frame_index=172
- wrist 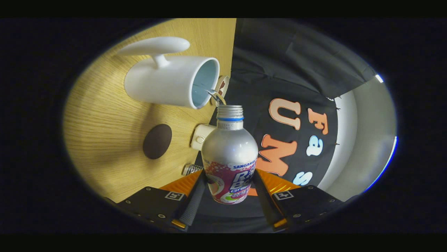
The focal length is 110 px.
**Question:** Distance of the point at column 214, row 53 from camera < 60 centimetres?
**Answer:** Yes.

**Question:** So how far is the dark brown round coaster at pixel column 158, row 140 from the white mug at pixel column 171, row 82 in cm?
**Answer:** The Euclidean distance from the dark brown round coaster at pixel column 158, row 140 to the white mug at pixel column 171, row 82 measures 17.3 centimetres.

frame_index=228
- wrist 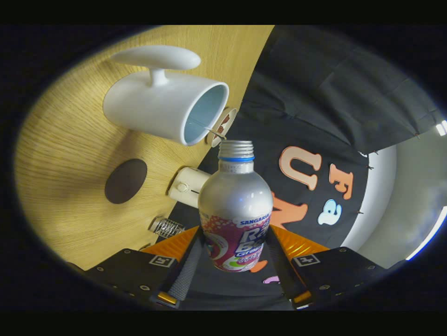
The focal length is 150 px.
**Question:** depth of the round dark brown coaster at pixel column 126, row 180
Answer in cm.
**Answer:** The range from the camera to the round dark brown coaster at pixel column 126, row 180 is 20.0 centimetres.

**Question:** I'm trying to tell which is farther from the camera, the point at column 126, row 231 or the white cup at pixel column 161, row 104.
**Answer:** As for the point at column 126, row 231 and the white cup at pixel column 161, row 104, the farther away is the point at column 126, row 231.

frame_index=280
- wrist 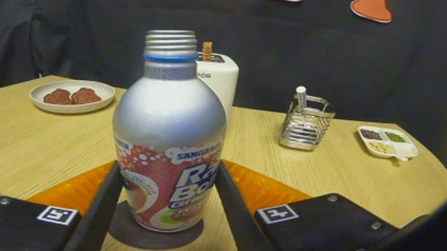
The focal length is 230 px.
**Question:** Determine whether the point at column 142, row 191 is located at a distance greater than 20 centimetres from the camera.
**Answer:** No.

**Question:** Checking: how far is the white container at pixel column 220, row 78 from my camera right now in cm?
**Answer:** The distance from the camera to the white container at pixel column 220, row 78 is 36.5 centimetres.

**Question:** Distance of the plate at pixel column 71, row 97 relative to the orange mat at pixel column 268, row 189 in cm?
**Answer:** The actual distance between the orange mat at pixel column 268, row 189 and the plate at pixel column 71, row 97 is close to 51.9 centimetres.

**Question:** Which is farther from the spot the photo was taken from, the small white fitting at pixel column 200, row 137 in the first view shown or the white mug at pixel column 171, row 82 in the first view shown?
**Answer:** Of the small white fitting at pixel column 200, row 137 in the first view shown and the white mug at pixel column 171, row 82 in the first view shown, the more distant from the viewpoint is the small white fitting.

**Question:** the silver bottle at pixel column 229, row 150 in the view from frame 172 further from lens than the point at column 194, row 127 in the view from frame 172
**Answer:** No.

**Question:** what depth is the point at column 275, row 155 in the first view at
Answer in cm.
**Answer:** The depth of the point at column 275, row 155 in the first view is 74.1 centimetres.

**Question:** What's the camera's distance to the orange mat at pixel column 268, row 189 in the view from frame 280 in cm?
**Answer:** The orange mat at pixel column 268, row 189 in the view from frame 280 appears at a camera distance of 12.1 centimetres.

